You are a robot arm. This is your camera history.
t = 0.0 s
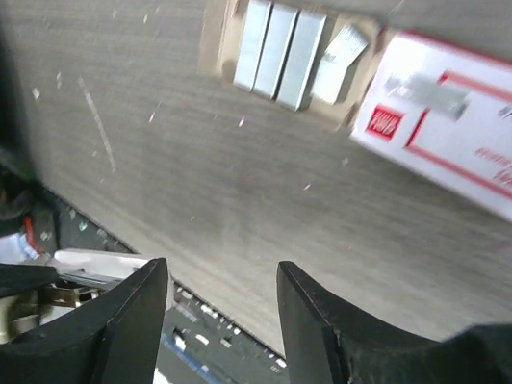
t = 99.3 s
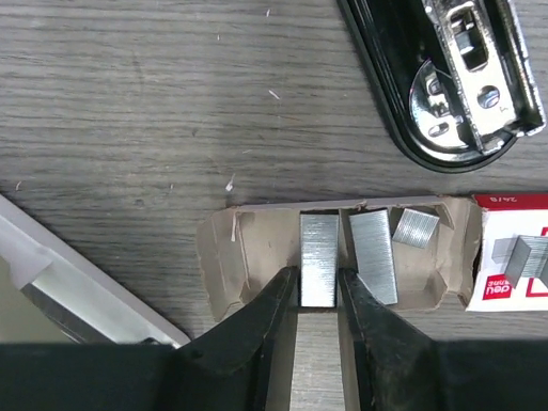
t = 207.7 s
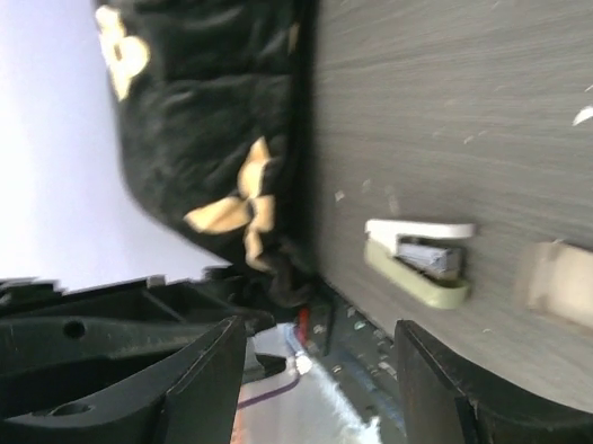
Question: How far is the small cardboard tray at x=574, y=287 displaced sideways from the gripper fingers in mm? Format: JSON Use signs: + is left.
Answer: {"left_mm": -129}

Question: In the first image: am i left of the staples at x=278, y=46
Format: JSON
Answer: {"answer": true}

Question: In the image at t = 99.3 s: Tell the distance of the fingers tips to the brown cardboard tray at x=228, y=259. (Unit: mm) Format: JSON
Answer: {"answer_mm": 32}

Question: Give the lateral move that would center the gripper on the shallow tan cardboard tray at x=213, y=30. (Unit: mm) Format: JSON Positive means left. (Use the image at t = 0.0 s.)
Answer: {"left_mm": 5}

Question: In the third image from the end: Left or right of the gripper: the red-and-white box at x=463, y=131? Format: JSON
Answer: {"answer": "right"}

